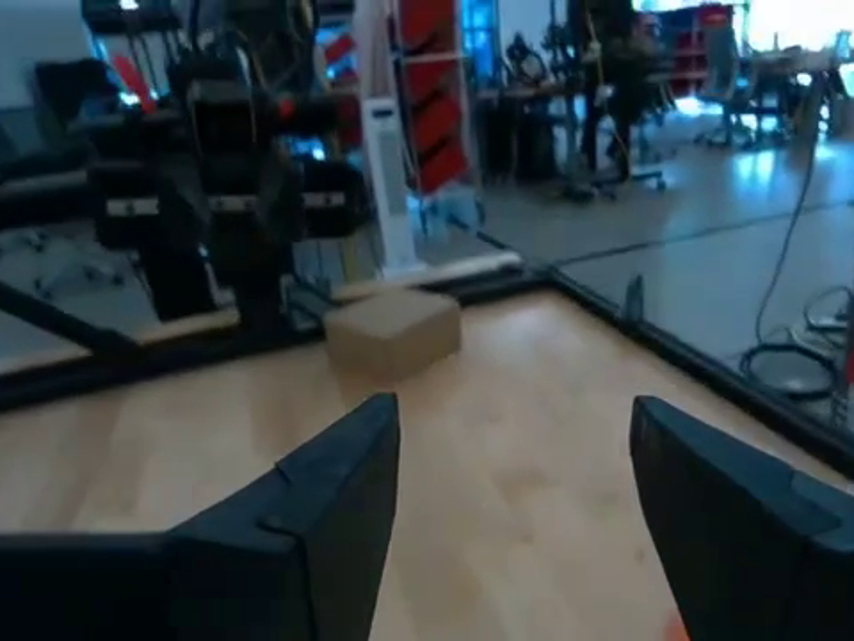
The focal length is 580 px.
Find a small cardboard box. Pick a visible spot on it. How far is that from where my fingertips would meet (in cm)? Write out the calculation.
Where the fingertips would meet: pixel (510, 421), depth ~ 10.9 cm
Small cardboard box: pixel (390, 332), depth ~ 56.4 cm
Forward = object depth - fingertip depth = 56.4 - 10.9 = 45.5 cm
Right of the fingertips ~ -7.3 cm
Down from the fingertips ~ -0.9 cm
Straight-line distance = sqrt(forward**2 + right**2 + down**2) = sqrt(45.5**2 + (-7.3)**2 + (-0.9)**2) = 46.1 cm
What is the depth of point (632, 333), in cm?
60.3
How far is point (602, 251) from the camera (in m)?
3.234
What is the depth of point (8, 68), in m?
3.944
